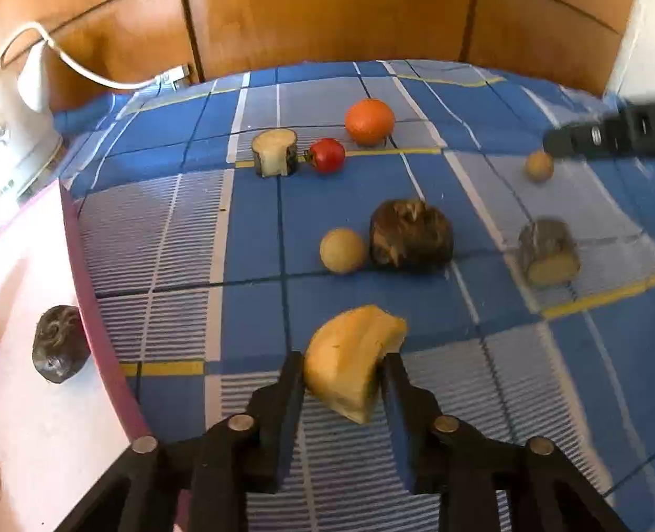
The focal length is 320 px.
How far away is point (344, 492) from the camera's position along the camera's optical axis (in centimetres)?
10.4

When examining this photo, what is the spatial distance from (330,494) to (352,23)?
47.4 cm

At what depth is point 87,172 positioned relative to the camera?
236 millimetres

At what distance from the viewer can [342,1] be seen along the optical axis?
1.015ft

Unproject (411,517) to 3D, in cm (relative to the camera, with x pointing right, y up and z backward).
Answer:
(3.2, -9.9, -9.5)

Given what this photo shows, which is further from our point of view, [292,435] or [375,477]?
[375,477]

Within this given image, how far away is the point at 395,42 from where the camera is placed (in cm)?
36.5

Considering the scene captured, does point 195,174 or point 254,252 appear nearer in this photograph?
point 254,252

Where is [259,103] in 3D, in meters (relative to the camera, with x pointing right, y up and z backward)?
(-0.069, 0.162, -0.289)

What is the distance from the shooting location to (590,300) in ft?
0.50

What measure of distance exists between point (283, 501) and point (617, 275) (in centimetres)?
25.1

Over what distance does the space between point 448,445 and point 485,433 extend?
0.227 feet

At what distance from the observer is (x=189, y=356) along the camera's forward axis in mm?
140

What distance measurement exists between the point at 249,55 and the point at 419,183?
314 mm

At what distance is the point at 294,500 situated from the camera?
10.1 centimetres

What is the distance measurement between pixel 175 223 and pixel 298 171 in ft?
0.30

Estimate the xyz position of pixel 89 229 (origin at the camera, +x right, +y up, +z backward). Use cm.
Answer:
(-17.9, 2.9, -19.2)

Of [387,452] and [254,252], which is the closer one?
[387,452]

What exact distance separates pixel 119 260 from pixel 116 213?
0.05m

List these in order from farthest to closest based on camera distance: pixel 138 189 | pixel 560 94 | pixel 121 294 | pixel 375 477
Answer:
pixel 560 94
pixel 138 189
pixel 121 294
pixel 375 477

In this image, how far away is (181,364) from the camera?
5.41 inches

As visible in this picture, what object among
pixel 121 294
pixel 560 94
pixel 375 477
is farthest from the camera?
pixel 560 94

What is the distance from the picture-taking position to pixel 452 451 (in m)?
0.06
